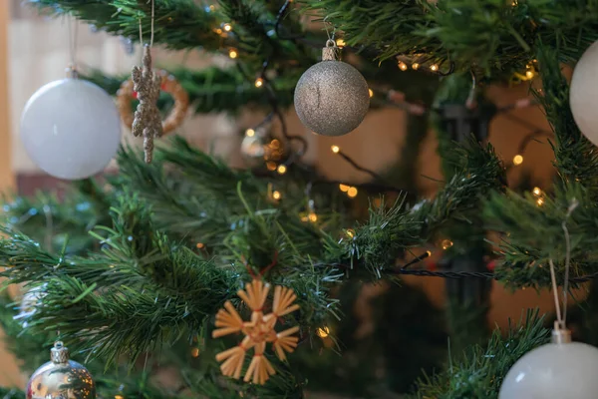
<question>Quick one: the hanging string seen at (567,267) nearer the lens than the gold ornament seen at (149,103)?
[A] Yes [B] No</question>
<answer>A</answer>
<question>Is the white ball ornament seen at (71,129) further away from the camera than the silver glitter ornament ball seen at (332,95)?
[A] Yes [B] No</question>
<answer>A</answer>
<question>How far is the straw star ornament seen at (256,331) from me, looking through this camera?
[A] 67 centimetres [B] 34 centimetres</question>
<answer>A</answer>
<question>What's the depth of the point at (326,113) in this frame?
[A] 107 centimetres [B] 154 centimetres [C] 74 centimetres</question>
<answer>C</answer>
